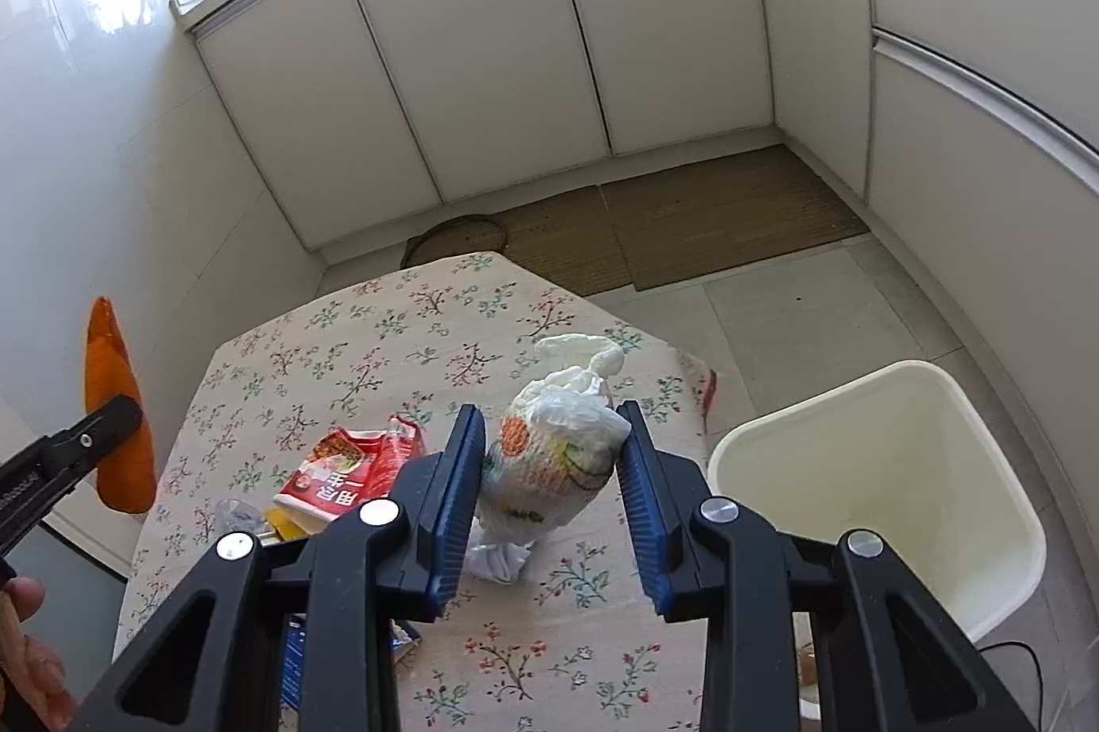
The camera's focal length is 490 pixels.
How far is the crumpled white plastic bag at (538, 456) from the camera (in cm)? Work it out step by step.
Real size ≈ 2.9 cm
Opposite edges: (497, 438), (604, 485)
Size in pixels = √((604 − 497)² + (485 − 438)²) = 117 px
Depth = focal length × real size ÷ size in pixels = 490 × 2.9 ÷ 117 = 12.1 cm
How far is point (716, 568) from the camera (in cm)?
7.0
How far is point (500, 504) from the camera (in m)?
0.117
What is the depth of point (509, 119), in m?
1.000
